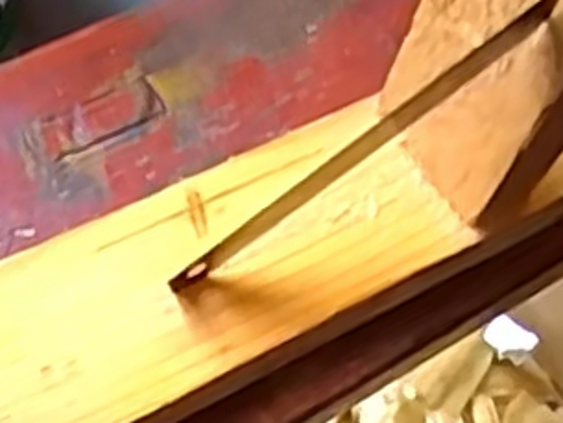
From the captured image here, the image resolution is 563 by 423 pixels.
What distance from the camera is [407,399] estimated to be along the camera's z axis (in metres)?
0.519

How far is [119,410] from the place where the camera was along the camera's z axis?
0.712ft

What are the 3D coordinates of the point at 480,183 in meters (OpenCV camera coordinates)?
(0.043, -0.006, 0.238)

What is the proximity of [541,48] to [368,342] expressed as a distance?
3.29 inches

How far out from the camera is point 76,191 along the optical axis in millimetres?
260

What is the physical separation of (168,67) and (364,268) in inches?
3.23

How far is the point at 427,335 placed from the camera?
262 millimetres

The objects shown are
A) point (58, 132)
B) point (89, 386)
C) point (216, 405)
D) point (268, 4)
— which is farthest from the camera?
point (268, 4)

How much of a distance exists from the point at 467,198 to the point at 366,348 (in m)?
0.042

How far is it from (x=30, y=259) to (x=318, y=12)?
0.384ft

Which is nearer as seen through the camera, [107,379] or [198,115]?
[107,379]

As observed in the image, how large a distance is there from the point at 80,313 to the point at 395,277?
0.234 ft

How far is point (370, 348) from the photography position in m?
0.253

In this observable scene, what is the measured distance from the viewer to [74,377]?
21.9 cm

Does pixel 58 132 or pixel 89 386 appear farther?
pixel 58 132

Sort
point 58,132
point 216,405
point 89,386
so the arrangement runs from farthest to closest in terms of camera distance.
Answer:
point 58,132
point 216,405
point 89,386

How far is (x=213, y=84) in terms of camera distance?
11.12 inches

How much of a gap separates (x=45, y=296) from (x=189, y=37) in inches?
3.63

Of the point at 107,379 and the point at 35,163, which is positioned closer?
the point at 107,379

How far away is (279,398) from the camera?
0.809ft

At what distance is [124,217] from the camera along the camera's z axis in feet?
0.784

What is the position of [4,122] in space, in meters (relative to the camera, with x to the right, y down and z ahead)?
(-0.071, -0.023, 0.269)

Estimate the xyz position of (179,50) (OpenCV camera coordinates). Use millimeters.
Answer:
(-27, -43, 285)
